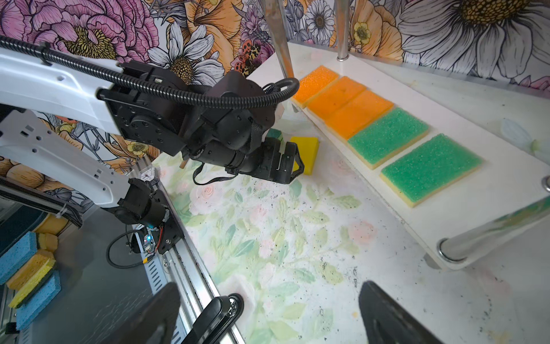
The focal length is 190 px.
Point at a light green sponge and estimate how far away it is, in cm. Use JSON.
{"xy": [440, 161], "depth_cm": 29.4}
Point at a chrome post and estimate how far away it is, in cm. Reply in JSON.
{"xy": [283, 54], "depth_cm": 45.2}
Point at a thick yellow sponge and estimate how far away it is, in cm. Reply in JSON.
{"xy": [308, 144], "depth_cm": 46.7}
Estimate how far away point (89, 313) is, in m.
0.47
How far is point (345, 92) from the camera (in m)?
0.43
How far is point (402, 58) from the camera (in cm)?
55.5
